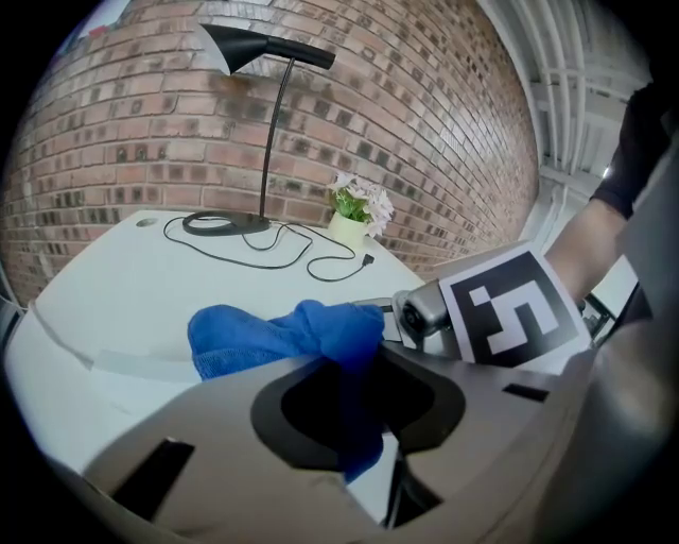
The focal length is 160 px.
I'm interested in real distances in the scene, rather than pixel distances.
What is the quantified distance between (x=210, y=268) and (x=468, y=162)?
3.603ft

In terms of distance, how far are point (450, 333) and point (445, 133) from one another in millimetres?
815

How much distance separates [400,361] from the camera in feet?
0.232

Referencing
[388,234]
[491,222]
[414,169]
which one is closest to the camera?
[414,169]

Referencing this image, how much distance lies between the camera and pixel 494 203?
3.314 ft

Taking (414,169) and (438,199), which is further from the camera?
(438,199)

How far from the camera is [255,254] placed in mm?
276

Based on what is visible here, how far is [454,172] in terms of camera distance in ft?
2.147

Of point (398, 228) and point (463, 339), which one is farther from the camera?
point (398, 228)

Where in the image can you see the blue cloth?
(285, 334)

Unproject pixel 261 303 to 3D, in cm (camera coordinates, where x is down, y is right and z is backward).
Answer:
(5.1, -12.2, -19.2)

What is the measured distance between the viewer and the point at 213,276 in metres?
0.192

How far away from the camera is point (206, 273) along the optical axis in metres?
0.190

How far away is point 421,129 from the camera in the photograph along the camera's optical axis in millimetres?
469

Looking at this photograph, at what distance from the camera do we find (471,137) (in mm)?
569

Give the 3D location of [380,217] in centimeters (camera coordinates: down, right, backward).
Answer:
(-12.6, 7.2, -41.2)

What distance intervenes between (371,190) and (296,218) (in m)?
0.248

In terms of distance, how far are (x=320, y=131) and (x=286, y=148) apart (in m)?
0.107
